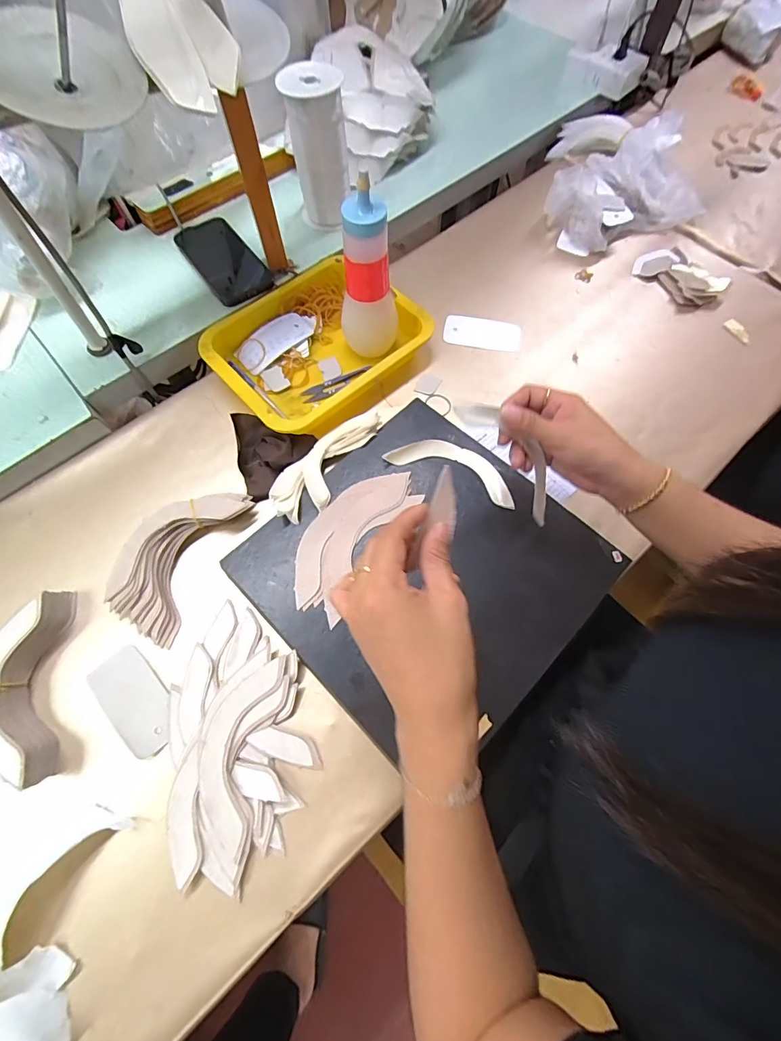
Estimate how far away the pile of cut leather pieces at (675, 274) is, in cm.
63.2
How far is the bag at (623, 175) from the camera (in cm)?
66.1
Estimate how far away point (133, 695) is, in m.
0.41
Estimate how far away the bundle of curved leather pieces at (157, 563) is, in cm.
45.9
